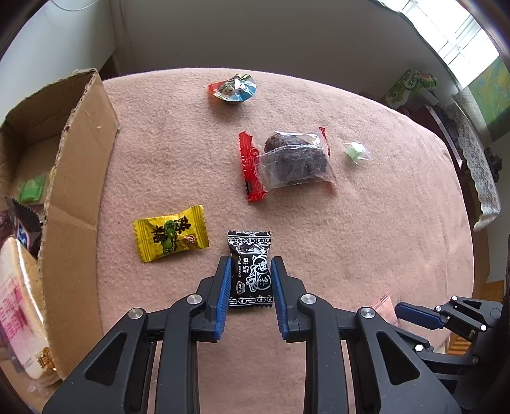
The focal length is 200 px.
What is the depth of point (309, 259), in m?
0.14
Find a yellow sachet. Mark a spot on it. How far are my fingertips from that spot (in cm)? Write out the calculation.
Where the fingertips would meet: pixel (251, 262), depth ≈ 13.1 cm
Yellow sachet: pixel (162, 236), depth ≈ 11.3 cm
Forward = object depth - fingertip depth = 11.3 - 13.1 = -1.8 cm
Right of the fingertips ≈ -5.6 cm
Down from the fingertips ≈ -1.9 cm
Straight-line distance = √(forward² + right² + down²) = √((-1.8)² + (-5.6)² + (-1.9)²) = 6.2 cm
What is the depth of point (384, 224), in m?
0.16
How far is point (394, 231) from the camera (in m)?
0.17
